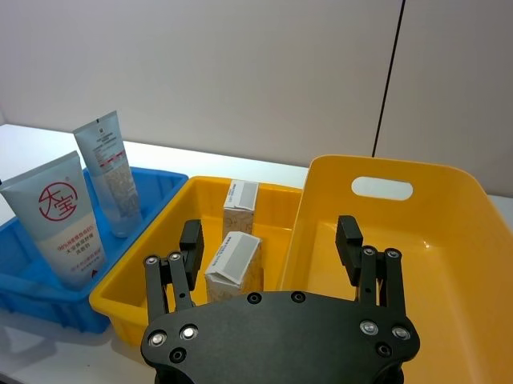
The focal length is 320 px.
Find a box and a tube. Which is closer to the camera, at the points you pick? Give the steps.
Box: pixel (234, 274), depth ≈ 27.1 cm
Tube: pixel (98, 139), depth ≈ 36.7 cm
Depths: 27.1 < 36.7
Closer to the camera: box
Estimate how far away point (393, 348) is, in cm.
10.0
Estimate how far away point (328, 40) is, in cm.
50.7
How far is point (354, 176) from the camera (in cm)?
44.1
